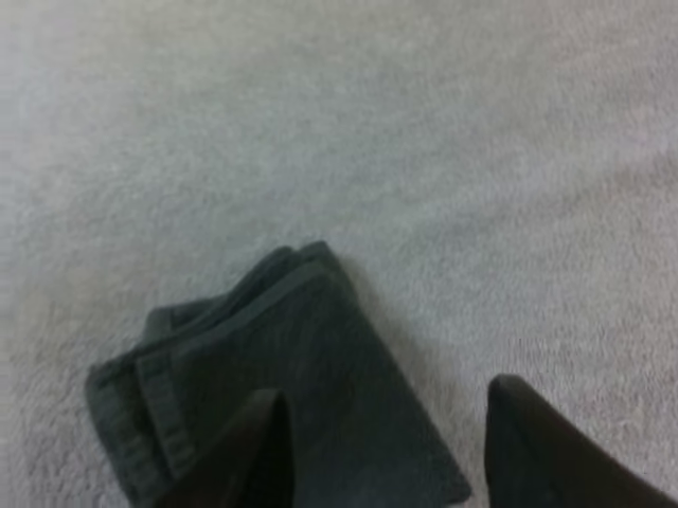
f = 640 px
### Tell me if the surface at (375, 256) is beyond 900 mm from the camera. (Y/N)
N

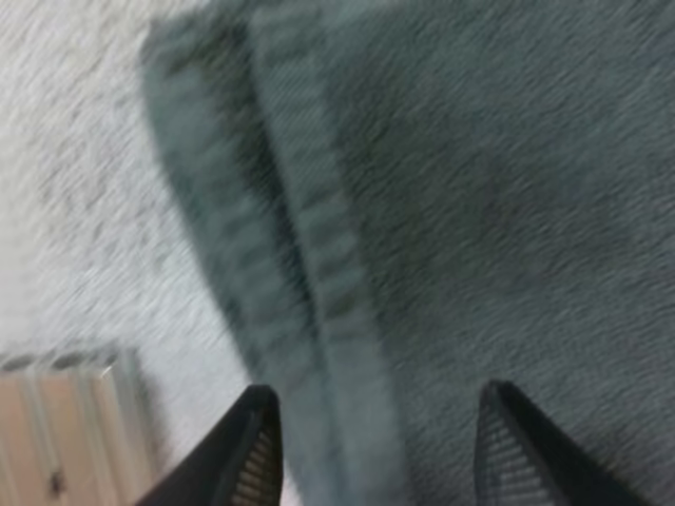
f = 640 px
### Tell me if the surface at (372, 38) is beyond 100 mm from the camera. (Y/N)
Y

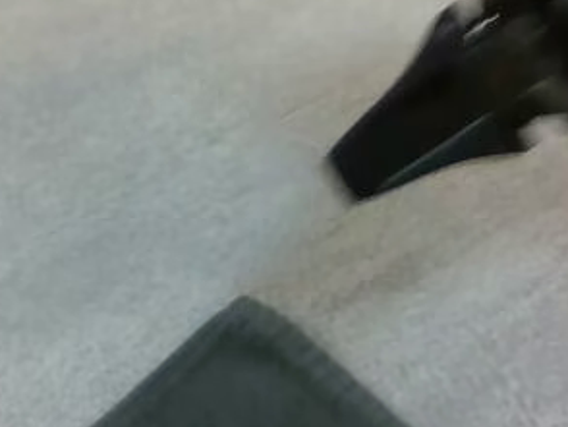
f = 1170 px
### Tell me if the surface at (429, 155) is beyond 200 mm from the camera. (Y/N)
Y

